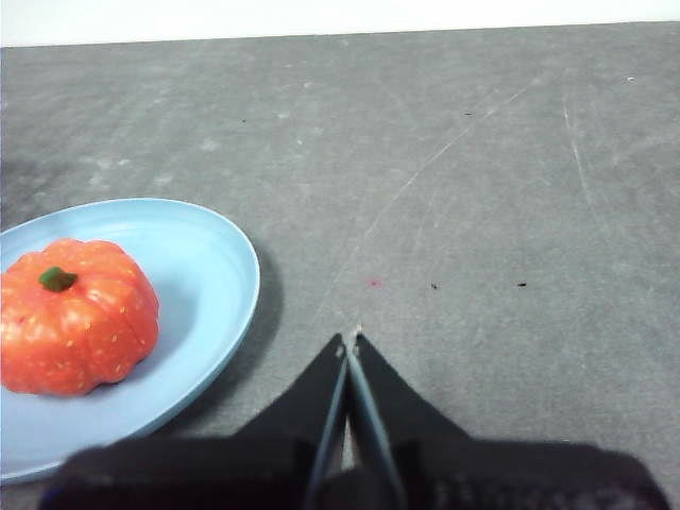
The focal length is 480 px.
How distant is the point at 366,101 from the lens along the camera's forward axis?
1.668 feet

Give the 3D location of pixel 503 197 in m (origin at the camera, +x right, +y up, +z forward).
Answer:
(0.116, 0.043, 0.361)

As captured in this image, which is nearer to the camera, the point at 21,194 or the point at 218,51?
the point at 21,194

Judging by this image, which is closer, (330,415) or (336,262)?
(330,415)

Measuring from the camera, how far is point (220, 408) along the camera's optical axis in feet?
0.775

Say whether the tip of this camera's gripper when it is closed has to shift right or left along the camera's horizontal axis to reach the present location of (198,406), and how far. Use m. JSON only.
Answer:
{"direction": "left", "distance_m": 0.074}

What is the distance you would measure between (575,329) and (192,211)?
0.248 metres

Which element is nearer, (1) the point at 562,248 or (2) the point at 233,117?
(1) the point at 562,248

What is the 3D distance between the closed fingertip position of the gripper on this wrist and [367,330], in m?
0.137

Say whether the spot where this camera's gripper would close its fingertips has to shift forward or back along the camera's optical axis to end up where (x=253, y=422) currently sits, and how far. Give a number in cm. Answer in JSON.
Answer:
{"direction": "back", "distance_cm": 5.0}

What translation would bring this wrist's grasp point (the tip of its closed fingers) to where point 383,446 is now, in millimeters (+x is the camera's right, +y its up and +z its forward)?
(6, -6, -54)

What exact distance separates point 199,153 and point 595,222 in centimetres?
33.1

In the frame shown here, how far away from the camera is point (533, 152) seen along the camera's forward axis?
410 mm

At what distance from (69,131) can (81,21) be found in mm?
334

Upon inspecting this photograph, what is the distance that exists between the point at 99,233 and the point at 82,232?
0.011 metres

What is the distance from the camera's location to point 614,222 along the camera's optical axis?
1.084 feet

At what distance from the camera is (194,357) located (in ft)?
0.844

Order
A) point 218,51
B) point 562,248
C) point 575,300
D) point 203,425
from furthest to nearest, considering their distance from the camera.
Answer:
point 218,51, point 562,248, point 575,300, point 203,425

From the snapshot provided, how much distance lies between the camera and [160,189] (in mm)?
393

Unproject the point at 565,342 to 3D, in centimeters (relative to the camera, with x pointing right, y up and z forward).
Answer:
(11.5, -4.7, 25.6)

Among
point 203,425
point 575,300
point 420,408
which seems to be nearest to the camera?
point 420,408

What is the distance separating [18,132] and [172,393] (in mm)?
400

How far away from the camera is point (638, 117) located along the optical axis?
45.0 centimetres

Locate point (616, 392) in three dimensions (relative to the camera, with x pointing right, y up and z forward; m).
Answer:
(0.129, -0.067, 0.232)

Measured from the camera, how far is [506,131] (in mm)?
441

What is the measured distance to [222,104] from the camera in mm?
518
